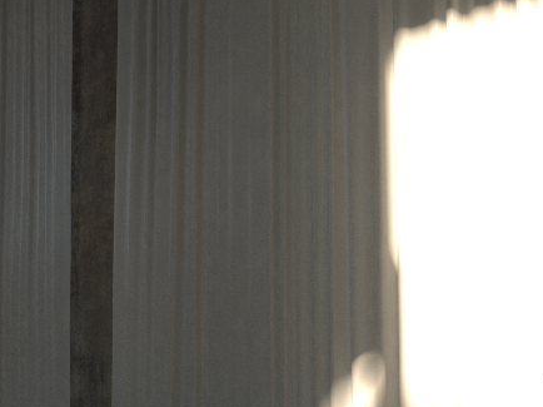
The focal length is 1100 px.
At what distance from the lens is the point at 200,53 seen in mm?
12008

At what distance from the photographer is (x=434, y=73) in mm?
9761

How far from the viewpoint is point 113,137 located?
13269 mm

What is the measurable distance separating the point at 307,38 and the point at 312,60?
28 centimetres

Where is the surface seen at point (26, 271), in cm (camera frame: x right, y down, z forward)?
(-314, 87, 1391)

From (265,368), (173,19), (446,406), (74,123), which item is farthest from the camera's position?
(74,123)

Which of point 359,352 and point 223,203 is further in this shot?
point 223,203

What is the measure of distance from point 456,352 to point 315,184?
227 cm

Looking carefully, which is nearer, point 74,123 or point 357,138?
point 357,138

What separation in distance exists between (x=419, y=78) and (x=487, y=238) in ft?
5.32

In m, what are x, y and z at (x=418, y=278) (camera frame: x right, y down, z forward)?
(1.26, 0.65, 9.62)

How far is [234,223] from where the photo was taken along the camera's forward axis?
11.3 metres

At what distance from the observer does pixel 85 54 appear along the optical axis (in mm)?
13889

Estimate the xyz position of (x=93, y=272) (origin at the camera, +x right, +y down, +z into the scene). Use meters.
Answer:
(-2.17, 0.84, 13.25)

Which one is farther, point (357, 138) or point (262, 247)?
point (262, 247)

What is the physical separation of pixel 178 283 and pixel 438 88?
3706 millimetres

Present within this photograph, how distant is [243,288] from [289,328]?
79cm

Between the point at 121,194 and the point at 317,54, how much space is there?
10.5 feet

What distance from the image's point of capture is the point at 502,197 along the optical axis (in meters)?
9.11

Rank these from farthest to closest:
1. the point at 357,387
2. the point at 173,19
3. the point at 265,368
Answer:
1. the point at 173,19
2. the point at 265,368
3. the point at 357,387

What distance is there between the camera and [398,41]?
10042 mm

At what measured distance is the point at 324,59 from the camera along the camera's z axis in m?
10.7

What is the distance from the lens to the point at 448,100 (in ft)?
31.4
